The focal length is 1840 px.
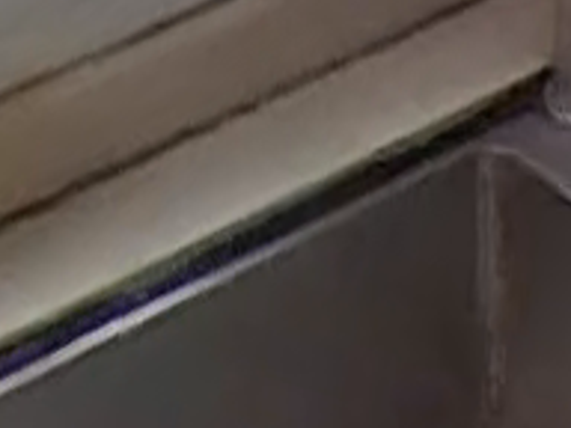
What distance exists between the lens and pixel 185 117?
87.1 cm

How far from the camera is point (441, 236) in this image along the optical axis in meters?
0.873

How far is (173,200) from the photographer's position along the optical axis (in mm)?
885

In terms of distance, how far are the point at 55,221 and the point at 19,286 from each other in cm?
3.4

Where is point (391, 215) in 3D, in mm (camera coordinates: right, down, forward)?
(48, 1, 848)

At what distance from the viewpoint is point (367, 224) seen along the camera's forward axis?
2.768 feet

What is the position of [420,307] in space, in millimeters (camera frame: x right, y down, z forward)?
(65, 45, 892)

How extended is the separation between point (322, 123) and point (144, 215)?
0.109 metres

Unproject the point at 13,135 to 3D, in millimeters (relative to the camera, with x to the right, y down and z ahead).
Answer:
(-122, -35, 818)

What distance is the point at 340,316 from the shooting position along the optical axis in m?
0.867

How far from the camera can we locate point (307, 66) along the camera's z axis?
90.1 cm

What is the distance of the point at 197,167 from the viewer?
889 mm

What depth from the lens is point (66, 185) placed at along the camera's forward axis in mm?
844

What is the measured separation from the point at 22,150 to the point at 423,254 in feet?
0.642

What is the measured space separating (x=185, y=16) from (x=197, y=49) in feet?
0.062

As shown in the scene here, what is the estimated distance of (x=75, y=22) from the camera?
78.8cm
